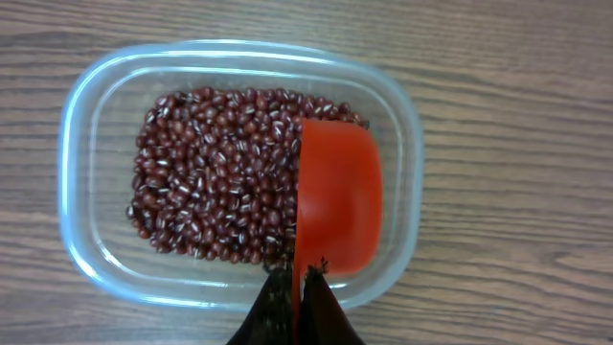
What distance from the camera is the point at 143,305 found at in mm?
210

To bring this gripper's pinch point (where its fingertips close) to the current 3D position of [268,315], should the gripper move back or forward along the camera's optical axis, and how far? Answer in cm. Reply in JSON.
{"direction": "back", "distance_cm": 3.1}

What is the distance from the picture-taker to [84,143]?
20.1 centimetres

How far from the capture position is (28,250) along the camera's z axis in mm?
204

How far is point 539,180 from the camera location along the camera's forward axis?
0.221 meters

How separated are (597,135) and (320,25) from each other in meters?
0.213

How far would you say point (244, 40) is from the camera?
0.203 meters

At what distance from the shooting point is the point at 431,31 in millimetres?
211

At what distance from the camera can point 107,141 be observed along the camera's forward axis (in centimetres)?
20.3

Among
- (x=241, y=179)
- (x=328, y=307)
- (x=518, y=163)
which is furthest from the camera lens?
(x=518, y=163)

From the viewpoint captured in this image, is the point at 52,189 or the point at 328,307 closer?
the point at 328,307

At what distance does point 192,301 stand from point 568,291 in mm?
271

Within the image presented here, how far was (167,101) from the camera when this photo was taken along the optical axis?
16.8 cm

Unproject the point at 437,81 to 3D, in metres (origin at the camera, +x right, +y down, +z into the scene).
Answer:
(0.092, -0.061, 0.213)

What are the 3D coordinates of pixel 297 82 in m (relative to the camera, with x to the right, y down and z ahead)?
(-0.004, -0.059, 0.207)

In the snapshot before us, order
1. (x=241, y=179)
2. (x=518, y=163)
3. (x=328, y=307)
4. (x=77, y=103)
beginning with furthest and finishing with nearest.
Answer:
1. (x=518, y=163)
2. (x=77, y=103)
3. (x=241, y=179)
4. (x=328, y=307)

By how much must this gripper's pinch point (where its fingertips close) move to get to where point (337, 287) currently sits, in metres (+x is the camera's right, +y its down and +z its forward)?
(0.023, 0.043, 0.113)

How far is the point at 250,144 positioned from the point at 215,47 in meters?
0.080

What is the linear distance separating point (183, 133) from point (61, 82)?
10.1cm

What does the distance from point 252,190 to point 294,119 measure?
4.3cm

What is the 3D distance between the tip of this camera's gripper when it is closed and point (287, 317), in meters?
0.032

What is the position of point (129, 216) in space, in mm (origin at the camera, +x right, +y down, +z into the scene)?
(-93, 24, 165)

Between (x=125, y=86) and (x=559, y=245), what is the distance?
0.322 meters

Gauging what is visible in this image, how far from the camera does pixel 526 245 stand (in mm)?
223

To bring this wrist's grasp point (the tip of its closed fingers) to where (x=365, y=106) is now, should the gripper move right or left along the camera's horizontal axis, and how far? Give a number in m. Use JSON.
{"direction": "right", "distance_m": 0.041}

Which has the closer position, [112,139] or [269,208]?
[269,208]

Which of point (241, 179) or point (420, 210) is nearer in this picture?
point (241, 179)
